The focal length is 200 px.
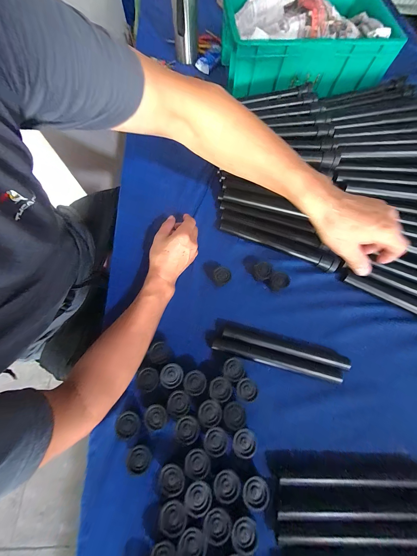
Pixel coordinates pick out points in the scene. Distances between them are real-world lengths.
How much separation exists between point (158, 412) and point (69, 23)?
442 millimetres

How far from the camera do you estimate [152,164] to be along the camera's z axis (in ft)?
1.65

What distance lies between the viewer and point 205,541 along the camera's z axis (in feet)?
0.85

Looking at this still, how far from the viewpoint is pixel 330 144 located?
0.44 m

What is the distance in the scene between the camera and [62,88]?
7.56 inches

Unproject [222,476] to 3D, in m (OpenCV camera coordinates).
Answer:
(0.019, 0.273, 0.280)

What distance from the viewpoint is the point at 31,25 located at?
160 millimetres

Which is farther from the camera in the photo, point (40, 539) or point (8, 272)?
point (40, 539)

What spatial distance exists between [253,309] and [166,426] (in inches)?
9.30

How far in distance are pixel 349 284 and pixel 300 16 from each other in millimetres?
631

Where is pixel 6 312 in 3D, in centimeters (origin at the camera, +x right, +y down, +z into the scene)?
(-22.3, 3.8, 22.5)

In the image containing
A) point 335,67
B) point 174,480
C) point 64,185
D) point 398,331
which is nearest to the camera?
point 174,480

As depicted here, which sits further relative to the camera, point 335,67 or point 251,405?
point 335,67

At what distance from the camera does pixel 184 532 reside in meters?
0.26

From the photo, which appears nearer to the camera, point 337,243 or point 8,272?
point 8,272

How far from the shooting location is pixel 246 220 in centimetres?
44.6

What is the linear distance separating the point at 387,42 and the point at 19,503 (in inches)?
75.83

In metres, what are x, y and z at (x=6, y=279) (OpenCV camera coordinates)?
(-0.213, 0.001, 0.215)

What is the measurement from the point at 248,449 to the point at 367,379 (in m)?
0.24

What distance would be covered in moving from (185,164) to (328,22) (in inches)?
19.77

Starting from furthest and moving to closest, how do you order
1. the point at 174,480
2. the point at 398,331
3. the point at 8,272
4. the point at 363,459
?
the point at 398,331, the point at 363,459, the point at 174,480, the point at 8,272

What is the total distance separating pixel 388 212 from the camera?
0.843 feet

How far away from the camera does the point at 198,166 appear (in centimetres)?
49.7
